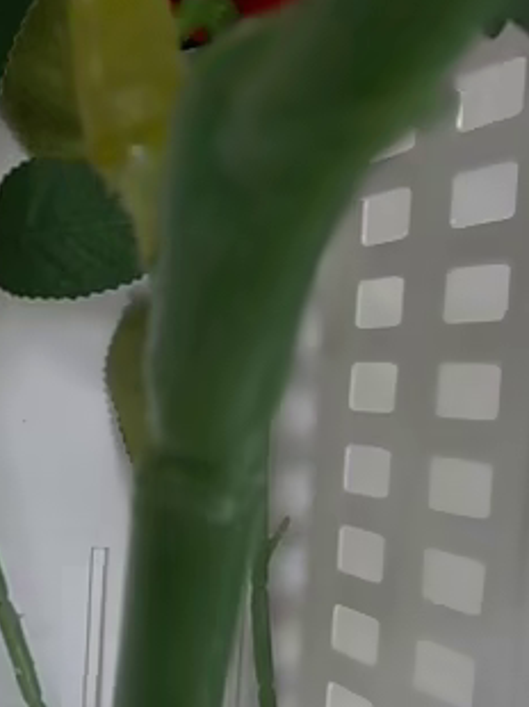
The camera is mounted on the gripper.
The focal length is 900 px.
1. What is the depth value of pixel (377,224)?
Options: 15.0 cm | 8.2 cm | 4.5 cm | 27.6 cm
27.6 cm
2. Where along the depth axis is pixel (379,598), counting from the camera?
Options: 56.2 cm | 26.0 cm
26.0 cm
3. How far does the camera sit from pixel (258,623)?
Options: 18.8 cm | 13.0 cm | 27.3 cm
27.3 cm
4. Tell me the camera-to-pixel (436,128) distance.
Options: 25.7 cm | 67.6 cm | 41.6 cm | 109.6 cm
25.7 cm
